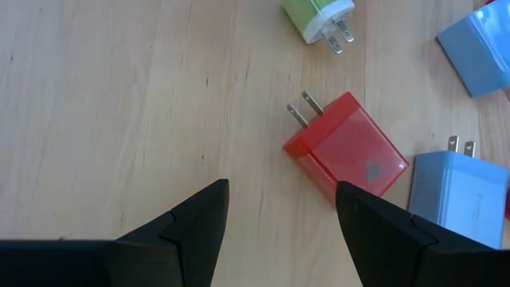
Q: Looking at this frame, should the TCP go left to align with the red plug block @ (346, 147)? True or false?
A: False.
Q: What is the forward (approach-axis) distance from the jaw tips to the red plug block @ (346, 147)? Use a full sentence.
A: Looking down the gripper's axis, the fingertips are behind the red plug block @ (346, 147) by 3.3 centimeters.
